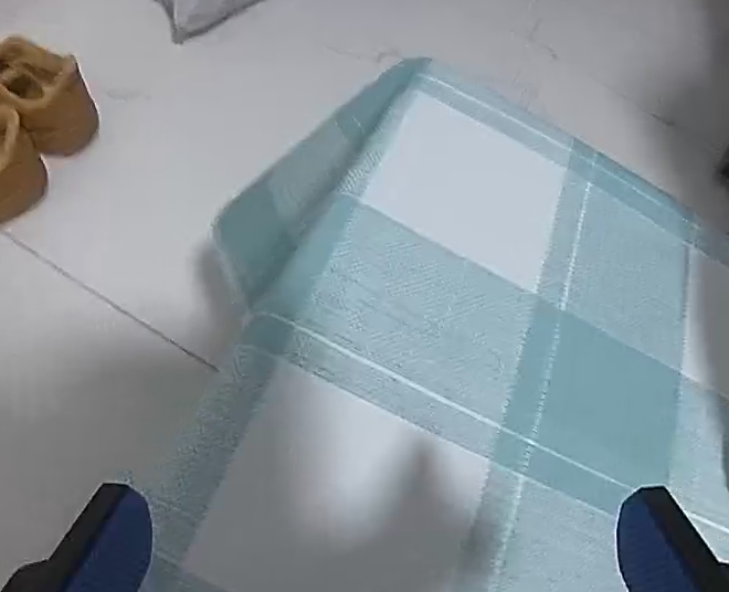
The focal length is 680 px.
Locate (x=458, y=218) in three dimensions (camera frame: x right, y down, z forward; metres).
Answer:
(0.036, -0.030, 0.257)

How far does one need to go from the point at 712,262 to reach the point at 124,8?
85.7 centimetres

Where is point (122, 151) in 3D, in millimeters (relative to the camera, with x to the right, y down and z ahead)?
(-281, -168, 745)

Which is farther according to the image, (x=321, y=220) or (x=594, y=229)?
(x=594, y=229)

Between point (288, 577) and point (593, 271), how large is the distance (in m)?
0.17

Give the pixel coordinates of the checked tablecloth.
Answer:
(493, 341)

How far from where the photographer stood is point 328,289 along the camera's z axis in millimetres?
224

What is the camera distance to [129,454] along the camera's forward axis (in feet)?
1.92

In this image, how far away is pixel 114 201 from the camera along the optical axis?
0.71 meters

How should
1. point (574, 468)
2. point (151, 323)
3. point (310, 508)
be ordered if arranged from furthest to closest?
point (151, 323)
point (574, 468)
point (310, 508)

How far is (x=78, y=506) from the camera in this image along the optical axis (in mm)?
548

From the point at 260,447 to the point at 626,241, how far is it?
0.18 meters

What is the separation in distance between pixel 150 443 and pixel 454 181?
44.1 cm

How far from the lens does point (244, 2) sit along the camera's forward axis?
88.6 cm

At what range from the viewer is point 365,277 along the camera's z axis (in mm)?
231

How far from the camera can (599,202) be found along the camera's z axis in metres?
0.29

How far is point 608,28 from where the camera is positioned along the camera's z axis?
1184mm

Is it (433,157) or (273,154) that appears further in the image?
(273,154)
